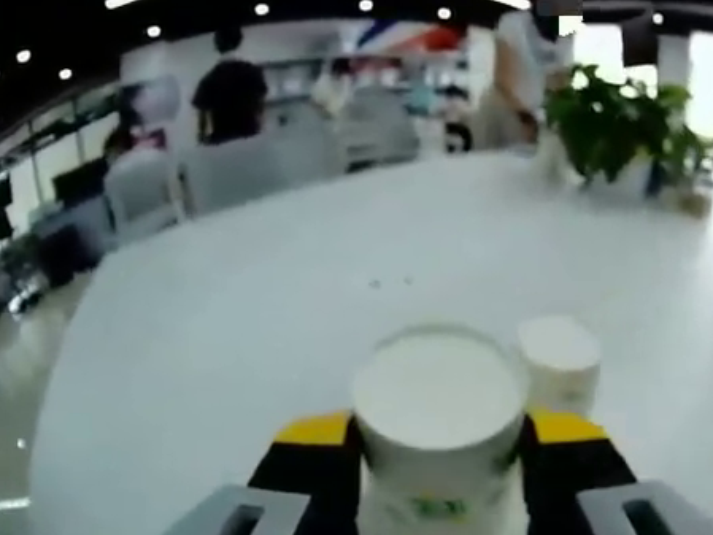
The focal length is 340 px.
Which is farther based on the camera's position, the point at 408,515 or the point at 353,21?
the point at 353,21

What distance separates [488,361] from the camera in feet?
0.313

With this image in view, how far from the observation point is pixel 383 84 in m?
4.720

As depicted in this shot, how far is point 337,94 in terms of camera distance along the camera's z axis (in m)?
3.581

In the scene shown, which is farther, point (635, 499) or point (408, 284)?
point (408, 284)

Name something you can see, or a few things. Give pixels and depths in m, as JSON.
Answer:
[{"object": "paper cup", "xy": [439, 411], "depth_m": 0.086}]

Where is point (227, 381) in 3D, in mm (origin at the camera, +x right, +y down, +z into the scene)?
(-127, 105, 294)

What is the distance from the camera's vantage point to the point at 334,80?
3.539 meters

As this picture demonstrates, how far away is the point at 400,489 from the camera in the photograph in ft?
0.306

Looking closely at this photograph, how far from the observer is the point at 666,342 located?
218 millimetres

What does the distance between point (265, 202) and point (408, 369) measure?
83.9 cm

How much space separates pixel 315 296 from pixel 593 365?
0.319 metres

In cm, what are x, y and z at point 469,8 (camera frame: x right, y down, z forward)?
(169.4, -464.0, 447.5)

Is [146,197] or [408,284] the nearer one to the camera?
[408,284]

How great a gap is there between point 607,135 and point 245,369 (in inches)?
27.74

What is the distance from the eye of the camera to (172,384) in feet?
0.970

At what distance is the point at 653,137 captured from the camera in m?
0.431

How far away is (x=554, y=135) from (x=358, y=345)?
25.72 inches
